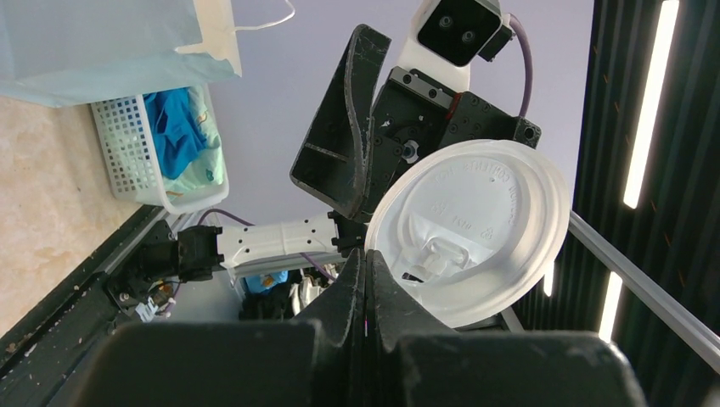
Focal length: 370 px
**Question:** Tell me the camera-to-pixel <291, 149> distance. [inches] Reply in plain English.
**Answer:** From the viewpoint of this photo, pixel <291, 149> is 34.5 in away.

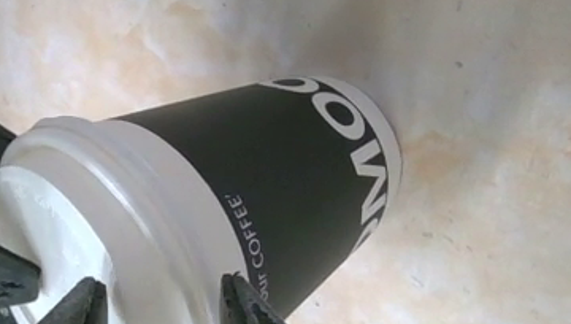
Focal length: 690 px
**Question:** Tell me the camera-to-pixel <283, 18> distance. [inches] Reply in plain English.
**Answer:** From the viewpoint of this photo, pixel <283, 18> is 10.0 in away.

